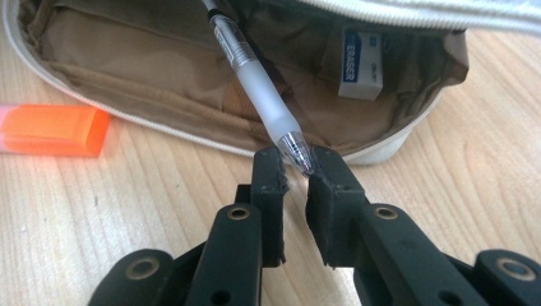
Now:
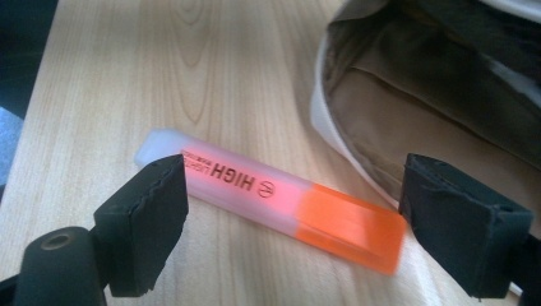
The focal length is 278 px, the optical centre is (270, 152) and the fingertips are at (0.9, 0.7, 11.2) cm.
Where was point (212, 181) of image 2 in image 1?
out of view
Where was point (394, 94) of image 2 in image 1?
[94, 19]
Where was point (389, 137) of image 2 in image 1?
[93, 54]
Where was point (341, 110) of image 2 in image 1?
[53, 44]
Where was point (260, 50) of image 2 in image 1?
out of view
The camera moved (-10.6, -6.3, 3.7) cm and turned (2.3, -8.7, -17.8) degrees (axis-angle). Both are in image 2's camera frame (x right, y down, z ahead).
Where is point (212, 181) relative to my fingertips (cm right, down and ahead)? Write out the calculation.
Match in image 1: out of view, so can't triangulate
Depth by eye ≈ 12.0 cm
Right of the camera = (x - centre x) · depth / focal length = (212 - 270) · 12.0 / 278 = -2.5 cm
Down from the camera = (y - centre y) · depth / focal length = (181 - 152) · 12.0 / 278 = 1.3 cm
From the fingertips = (right, down, depth) - fingertips = (-2.5, 1.3, 12.0) - (0.9, 0.7, 11.2) = (-3.4, 0.6, 0.8) cm
Between the fingers? maybe
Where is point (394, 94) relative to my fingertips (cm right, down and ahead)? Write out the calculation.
Match in image 1: (94, 19)
Lens distortion: small
Without the rotation = (94, 19) rotated by (-2.3, 8.7, 17.8) degrees = (192, 4)
Shift in x = 192 - 394 = -202 px
Pixels from centre = 192 - 270 = -78 px
Depth = (focal length · move right - pixels from centre · move ahead) / shift = (278 · (-10.6) - (-78) · 3.7) / (-202) = (-2946.8 - (-288.6)) / (-202) = -2658.2 / (-202) = 13.2 cm
Right of the camera = (x - centre x) · depth / focal length = (394 - 270) · 13.2 / 278 = 5.9 cm
Down from the camera = (y - centre y) · depth / focal length = (94 - 152) · 13.2 / 278 = -2.8 cm
From the fingertips = (right, down, depth) - fingertips = (5.9, -2.8, 13.2) - (0.9, 0.7, 11.2) = (5.0, -3.5, 2.0) cm
Between the fingers? no
